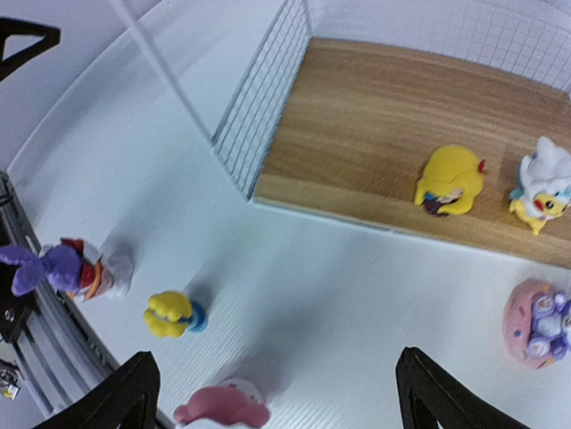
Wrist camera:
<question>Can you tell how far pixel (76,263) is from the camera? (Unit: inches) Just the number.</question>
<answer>7.4</answer>
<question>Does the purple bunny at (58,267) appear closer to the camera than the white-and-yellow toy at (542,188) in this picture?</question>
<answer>nope</answer>
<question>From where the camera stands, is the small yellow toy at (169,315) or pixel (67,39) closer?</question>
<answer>small yellow toy at (169,315)</answer>
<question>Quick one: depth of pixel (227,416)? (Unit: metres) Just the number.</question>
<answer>0.138</answer>
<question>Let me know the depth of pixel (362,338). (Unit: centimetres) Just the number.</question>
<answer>18.9</answer>
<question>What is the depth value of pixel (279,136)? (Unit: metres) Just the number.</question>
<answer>0.243</answer>
